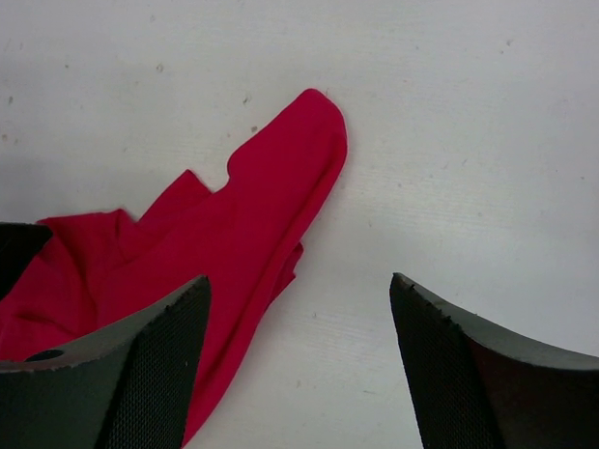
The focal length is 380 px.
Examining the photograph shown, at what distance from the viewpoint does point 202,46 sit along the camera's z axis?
1.130 feet

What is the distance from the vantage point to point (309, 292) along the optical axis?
0.336m

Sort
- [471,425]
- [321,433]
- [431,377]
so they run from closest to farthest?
1. [471,425]
2. [431,377]
3. [321,433]

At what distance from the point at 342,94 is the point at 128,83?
20.1 cm

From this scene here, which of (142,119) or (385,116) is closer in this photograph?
(385,116)

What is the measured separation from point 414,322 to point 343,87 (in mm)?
252

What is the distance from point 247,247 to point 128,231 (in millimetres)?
122

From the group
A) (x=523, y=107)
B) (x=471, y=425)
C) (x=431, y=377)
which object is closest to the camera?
(x=471, y=425)

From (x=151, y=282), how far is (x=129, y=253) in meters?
0.034

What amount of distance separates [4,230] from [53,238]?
0.079 metres

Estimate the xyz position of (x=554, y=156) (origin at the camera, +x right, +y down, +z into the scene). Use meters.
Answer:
(0.203, -0.054, 0.298)

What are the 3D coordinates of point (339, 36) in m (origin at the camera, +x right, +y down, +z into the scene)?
(0.034, -0.160, 0.323)

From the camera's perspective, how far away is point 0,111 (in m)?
0.383

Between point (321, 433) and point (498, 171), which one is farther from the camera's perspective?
point (321, 433)

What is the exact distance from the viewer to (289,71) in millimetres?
332

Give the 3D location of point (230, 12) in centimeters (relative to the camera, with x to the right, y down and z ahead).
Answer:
(-6.1, -18.9, 33.9)

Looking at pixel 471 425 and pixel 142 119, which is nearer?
pixel 471 425

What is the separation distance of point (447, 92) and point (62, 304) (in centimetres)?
40.1

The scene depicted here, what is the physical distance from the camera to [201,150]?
1.142 feet

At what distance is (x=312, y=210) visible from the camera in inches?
12.17

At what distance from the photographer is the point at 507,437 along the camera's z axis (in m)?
0.066

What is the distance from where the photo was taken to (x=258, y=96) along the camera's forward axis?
1.106ft

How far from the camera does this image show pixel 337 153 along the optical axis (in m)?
0.313
